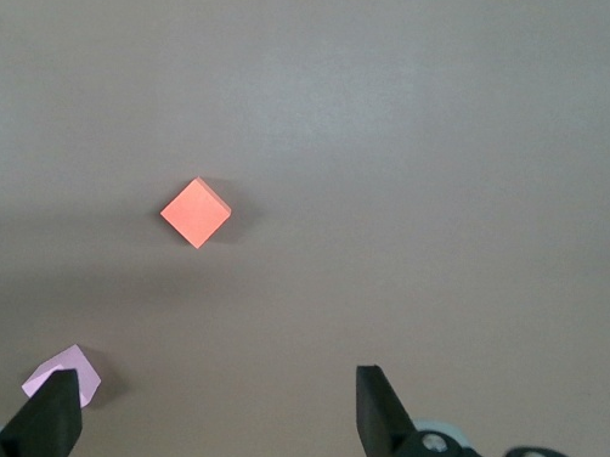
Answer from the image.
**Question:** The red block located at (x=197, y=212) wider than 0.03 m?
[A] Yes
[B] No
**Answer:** [A]

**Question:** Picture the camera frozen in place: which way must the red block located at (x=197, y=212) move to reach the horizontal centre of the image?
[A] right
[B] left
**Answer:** [A]

